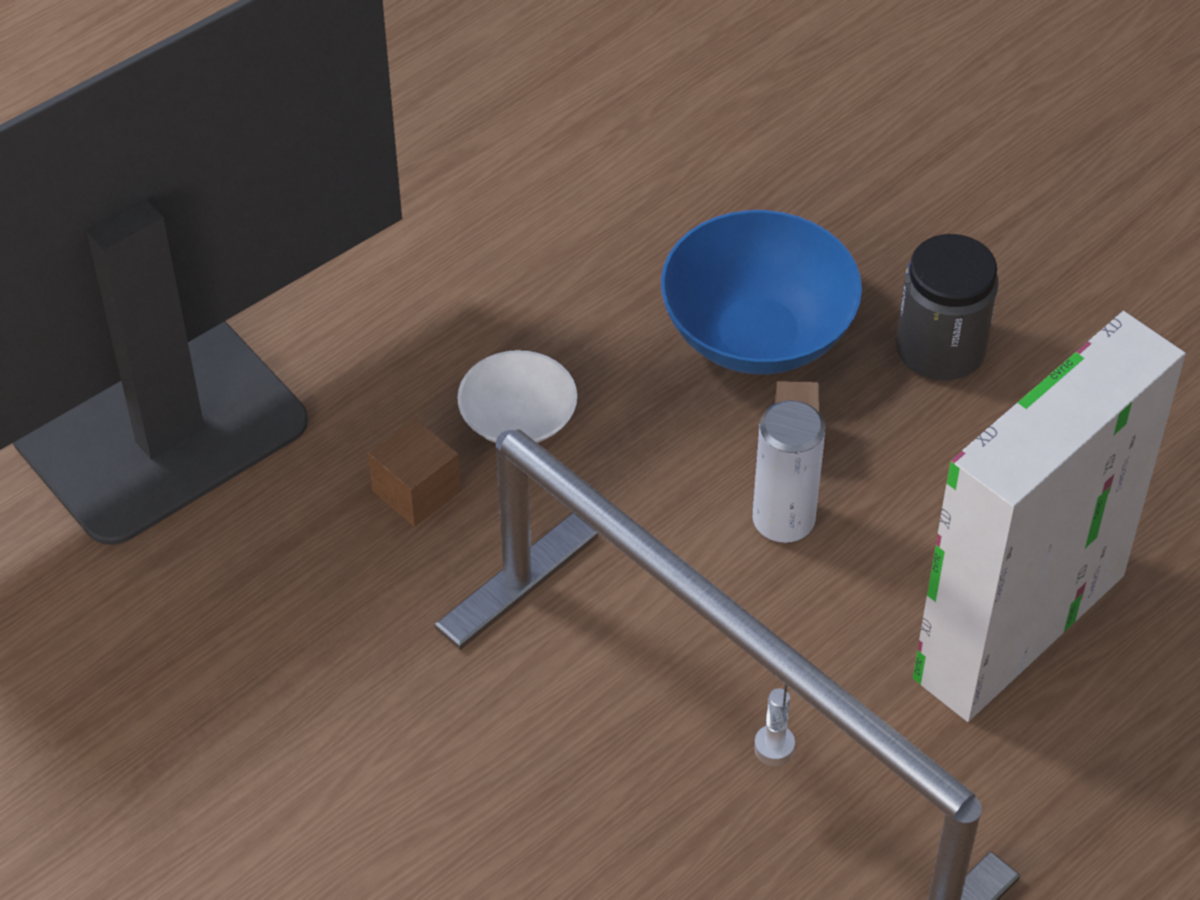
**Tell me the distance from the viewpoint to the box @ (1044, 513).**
About 1.93 m from the camera.

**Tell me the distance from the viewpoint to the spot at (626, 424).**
About 2.29 m from the camera.

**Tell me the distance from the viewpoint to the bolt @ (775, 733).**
About 1.98 m from the camera.

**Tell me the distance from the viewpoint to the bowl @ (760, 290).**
About 2.37 m from the camera.

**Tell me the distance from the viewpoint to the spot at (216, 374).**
About 2.31 m from the camera.

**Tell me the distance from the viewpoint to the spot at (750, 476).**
About 2.25 m from the camera.

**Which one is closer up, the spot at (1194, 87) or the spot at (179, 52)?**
The spot at (179, 52).

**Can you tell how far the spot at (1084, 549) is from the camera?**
I'd estimate 2.06 m.

